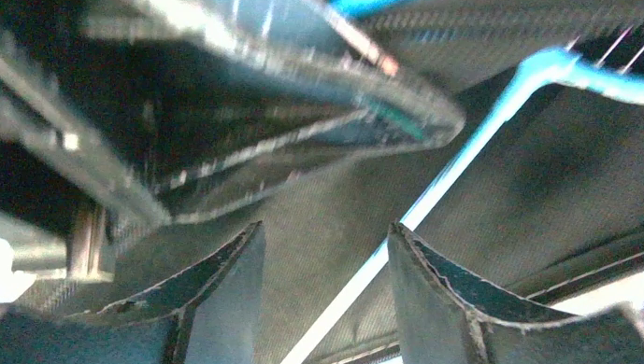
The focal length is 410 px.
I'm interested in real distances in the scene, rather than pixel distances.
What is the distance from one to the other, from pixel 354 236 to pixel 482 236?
60 millimetres

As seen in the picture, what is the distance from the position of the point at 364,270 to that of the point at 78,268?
139mm

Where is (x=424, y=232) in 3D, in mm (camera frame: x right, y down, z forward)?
(47, 23, 185)

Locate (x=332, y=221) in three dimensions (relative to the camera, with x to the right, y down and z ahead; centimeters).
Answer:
(0.5, 2.0, 20.6)

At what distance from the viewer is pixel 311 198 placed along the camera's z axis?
0.693 ft

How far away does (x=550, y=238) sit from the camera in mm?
164

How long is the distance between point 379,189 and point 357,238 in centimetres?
2.7

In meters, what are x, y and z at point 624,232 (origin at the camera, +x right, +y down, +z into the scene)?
(0.118, 0.020, 0.153)

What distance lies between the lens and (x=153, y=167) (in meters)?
0.075

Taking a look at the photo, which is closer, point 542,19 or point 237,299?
point 542,19

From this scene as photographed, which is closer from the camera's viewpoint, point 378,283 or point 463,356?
point 463,356

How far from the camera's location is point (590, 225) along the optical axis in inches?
6.24

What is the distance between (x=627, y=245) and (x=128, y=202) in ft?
0.571

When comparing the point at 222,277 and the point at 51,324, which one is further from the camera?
the point at 222,277

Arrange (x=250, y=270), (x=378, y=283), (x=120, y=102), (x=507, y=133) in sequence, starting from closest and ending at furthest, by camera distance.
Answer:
(x=120, y=102), (x=250, y=270), (x=507, y=133), (x=378, y=283)

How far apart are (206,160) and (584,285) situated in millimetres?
157

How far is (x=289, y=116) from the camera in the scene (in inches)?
3.23

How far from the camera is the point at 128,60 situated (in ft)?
0.204

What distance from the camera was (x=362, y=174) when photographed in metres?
0.197

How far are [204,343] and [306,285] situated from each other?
0.133m

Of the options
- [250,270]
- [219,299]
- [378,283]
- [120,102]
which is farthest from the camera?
[378,283]

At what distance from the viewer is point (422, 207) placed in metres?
0.185

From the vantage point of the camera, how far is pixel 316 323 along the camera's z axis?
0.202 m
